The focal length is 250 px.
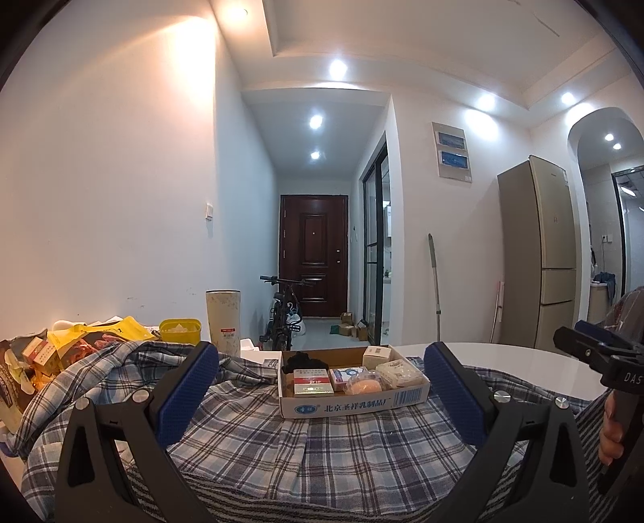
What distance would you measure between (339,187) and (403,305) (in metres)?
3.153

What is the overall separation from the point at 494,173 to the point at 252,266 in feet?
8.269

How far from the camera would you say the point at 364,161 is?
9.754 feet

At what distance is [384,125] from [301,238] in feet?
8.831

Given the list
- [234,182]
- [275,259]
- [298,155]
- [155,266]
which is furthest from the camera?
[275,259]

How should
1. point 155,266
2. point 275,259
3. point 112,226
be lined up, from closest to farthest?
point 112,226
point 155,266
point 275,259

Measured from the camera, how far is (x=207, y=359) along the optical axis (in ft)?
0.318

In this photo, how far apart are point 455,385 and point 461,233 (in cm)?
188.7

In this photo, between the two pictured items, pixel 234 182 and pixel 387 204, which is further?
pixel 387 204

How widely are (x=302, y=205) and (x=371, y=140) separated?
6.887ft

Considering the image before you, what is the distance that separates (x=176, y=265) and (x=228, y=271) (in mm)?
755

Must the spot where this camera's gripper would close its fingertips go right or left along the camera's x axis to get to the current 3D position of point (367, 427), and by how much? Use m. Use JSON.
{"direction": "right", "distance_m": 0.064}

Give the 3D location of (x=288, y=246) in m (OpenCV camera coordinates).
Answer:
(-0.590, -0.431, 4.321)

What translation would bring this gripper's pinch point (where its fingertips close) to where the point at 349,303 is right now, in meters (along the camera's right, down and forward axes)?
(0.464, 0.506, 4.048)

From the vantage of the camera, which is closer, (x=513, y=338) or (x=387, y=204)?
(x=513, y=338)

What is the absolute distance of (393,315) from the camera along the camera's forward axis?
1849 mm

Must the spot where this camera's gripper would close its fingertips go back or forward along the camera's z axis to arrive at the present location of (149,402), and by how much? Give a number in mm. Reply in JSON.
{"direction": "back", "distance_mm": 70}

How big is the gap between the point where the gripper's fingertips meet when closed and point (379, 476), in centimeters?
20.6

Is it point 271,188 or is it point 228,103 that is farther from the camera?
point 271,188

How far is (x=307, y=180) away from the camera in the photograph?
424.2cm

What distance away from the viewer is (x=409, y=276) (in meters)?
1.634

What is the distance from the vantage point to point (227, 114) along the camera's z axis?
1407mm

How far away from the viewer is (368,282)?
3.210 meters

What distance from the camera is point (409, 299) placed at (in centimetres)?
163.4

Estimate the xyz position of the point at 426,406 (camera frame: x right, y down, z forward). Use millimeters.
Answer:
(170, 221, 335)

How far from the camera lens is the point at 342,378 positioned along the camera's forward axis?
407 millimetres

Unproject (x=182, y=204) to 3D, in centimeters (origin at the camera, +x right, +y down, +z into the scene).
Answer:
(-67.7, -32.3, 103.1)
